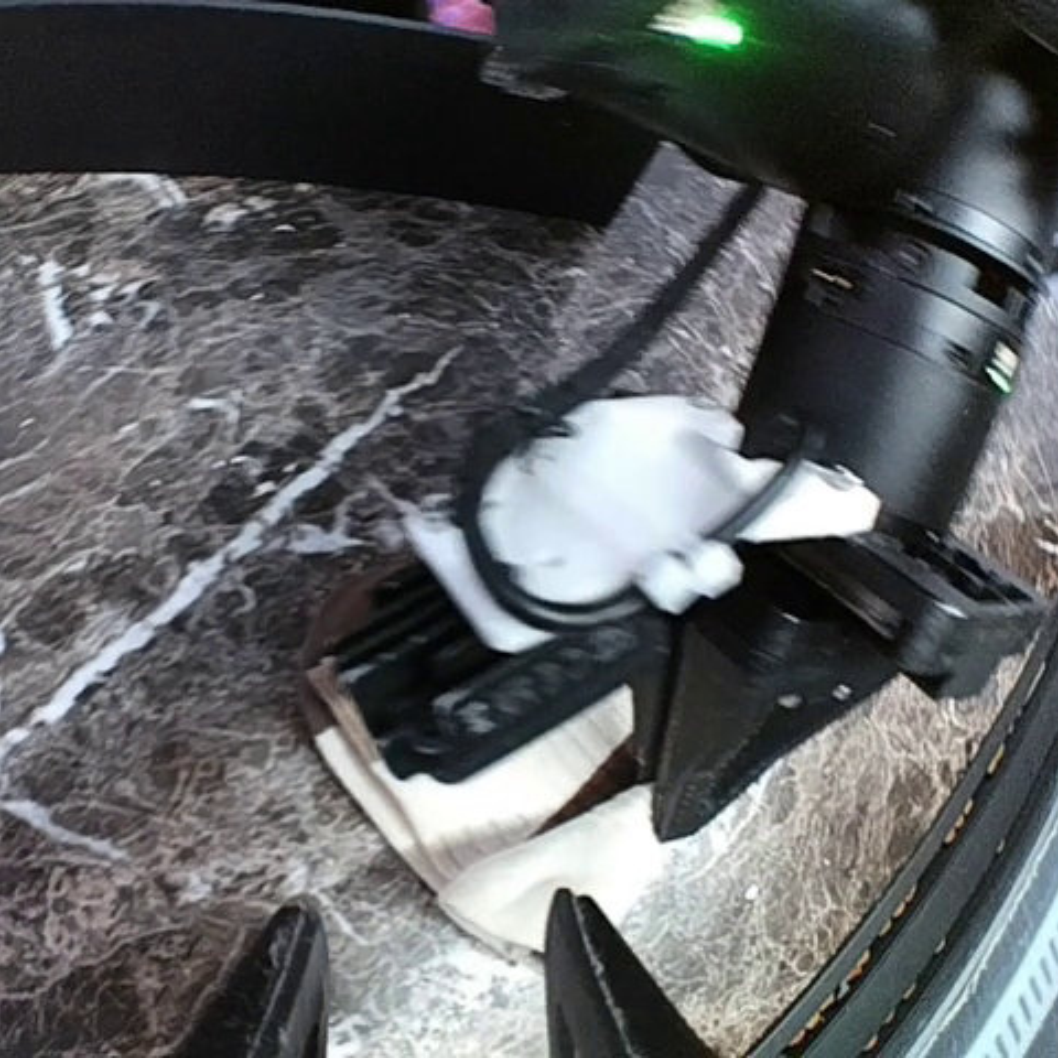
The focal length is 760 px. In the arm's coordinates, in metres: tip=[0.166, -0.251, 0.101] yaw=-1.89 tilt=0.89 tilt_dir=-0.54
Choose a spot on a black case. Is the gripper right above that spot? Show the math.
Black case: pixel (373, 98)
Where the gripper would land: (335, 900)
Gap right in the image ≈ -0.003 m
Gap up in the image ≈ 0.245 m
Image right, in the arm's axes = (cos(yaw), sin(yaw)) = (cos(-1.89), sin(-1.89)) = (-0.314, -0.949)
Image up, in the arm's axes = (-sin(yaw), cos(yaw)) = (0.949, -0.314)
Move = gap right × image right + gap up × image up = -0.003 × (-0.314, -0.949) + 0.245 × (0.949, -0.314) = (0.233, -0.074) m
New position = tip + move = (0.166, -0.251) + (0.233, -0.074) = (0.399, -0.325) m
Distance to move = √(0.233² + (-0.074)²) = 0.244 m
Lined up (within 0.02 m)? 0.244 ≥ 0.02, so no
